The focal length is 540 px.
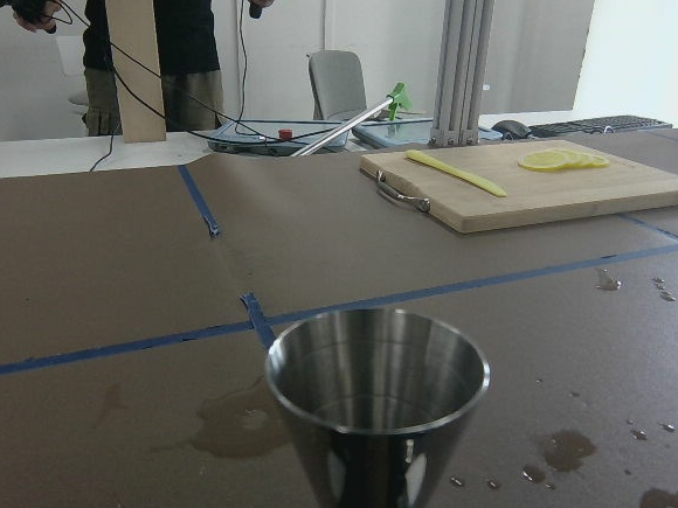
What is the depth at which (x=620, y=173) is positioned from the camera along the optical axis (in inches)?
25.29

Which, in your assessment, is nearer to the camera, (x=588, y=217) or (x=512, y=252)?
(x=512, y=252)

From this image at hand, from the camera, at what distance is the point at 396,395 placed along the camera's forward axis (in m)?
0.20

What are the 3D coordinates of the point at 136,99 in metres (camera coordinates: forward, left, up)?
(1.172, 0.440, 0.335)

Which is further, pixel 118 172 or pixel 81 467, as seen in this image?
pixel 118 172

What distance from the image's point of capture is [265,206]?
561mm

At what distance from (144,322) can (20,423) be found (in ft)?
0.33

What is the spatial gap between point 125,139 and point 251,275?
92.3 cm

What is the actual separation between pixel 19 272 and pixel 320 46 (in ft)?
7.82

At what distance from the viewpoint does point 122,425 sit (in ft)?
0.88

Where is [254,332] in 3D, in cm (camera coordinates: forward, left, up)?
(34.6, 5.4, -5.0)

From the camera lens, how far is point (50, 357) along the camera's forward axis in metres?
0.32

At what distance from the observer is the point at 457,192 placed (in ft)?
1.84

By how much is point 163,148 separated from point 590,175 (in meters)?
0.87

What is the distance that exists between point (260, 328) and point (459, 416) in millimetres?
213

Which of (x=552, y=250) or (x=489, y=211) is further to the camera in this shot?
(x=489, y=211)

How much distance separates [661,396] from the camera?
299mm

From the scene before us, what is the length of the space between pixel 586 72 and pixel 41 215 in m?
2.46

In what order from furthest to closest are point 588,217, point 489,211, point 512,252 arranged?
point 588,217 → point 489,211 → point 512,252

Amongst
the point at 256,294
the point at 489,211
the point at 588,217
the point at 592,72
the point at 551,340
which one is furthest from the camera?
the point at 592,72

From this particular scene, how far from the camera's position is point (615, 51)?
242.7cm

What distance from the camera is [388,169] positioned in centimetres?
63.1

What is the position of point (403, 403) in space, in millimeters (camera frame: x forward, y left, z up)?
(195, -23, -54)
